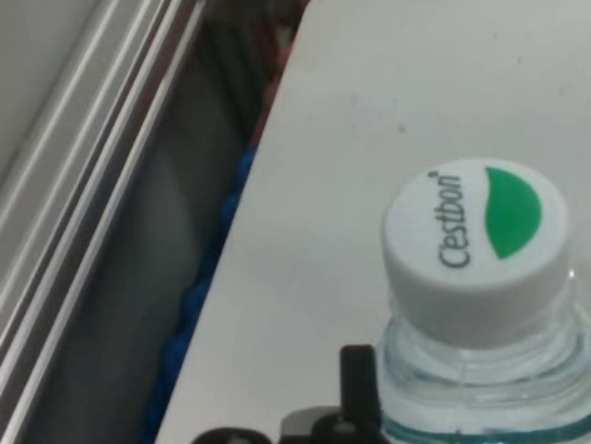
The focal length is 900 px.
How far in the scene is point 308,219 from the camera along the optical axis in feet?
1.712

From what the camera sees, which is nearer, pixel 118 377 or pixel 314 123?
pixel 314 123

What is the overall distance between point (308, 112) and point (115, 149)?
17.9 cm

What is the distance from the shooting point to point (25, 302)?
23.54 inches

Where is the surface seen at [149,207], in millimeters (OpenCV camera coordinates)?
(-135, -14, 837)

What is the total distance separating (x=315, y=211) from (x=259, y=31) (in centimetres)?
43.8

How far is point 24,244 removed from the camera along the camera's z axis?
2.043 feet

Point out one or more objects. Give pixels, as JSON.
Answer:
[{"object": "bottle", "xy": [496, 389]}]

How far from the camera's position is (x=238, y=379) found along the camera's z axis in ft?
1.536

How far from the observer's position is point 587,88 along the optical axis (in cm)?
53.3

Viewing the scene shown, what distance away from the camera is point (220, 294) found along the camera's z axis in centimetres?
50.4

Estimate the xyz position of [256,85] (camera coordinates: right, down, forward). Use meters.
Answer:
(-0.042, -0.148, 0.973)

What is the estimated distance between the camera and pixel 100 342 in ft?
2.512

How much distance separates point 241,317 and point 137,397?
0.372 metres

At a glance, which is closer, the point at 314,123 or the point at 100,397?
the point at 314,123

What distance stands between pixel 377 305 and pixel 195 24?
0.409 metres

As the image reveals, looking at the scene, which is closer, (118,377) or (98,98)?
(98,98)

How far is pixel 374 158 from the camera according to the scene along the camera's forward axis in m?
0.539
